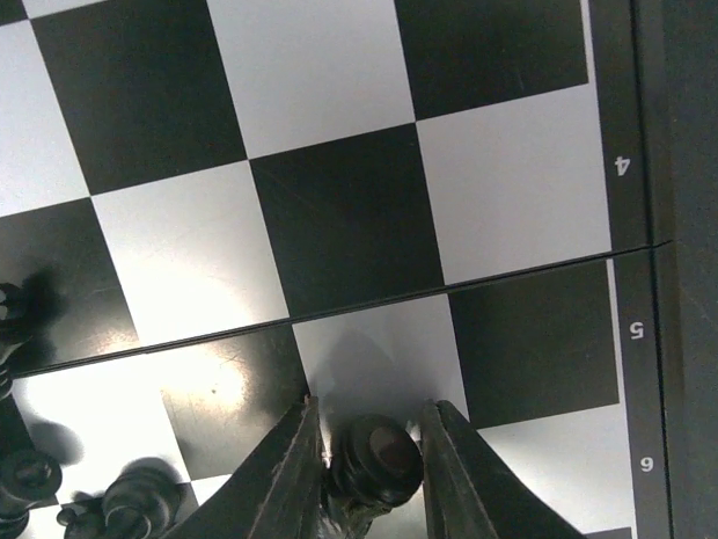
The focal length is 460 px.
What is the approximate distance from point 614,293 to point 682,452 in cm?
4.2

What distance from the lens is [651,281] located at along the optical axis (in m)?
0.089

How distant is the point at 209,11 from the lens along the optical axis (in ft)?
0.255

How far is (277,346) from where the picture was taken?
0.093 metres

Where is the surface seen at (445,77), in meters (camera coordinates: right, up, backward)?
(0.015, 0.034, -0.080)

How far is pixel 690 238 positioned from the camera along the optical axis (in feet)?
0.333

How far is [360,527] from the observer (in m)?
0.095

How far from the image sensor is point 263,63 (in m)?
0.080

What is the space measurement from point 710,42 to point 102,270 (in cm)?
13.1

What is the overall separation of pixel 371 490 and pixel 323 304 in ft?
0.119

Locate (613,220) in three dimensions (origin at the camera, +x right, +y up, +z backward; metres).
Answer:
(0.048, 0.009, -0.086)

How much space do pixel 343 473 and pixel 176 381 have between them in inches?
1.55

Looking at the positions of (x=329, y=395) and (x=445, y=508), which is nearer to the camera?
(x=445, y=508)

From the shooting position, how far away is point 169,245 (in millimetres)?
88

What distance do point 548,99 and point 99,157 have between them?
0.083 m

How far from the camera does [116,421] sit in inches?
3.83

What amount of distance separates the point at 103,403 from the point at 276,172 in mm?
62

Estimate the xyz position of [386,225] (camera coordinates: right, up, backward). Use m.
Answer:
(0.005, 0.008, -0.086)

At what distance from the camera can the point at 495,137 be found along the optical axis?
8.2cm
